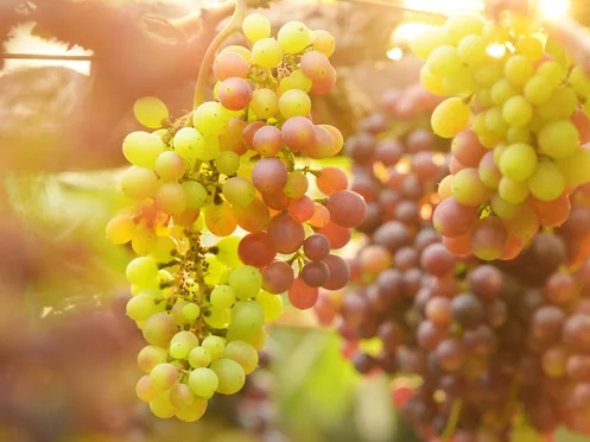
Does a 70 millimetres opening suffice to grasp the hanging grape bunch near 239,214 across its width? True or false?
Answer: false
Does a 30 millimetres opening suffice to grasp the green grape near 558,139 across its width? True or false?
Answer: true
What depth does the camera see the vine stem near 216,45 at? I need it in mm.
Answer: 648 millimetres
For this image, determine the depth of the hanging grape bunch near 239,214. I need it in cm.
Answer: 62.4 centimetres
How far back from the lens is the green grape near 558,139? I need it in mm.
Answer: 601 millimetres
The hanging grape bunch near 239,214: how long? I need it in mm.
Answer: 192 millimetres
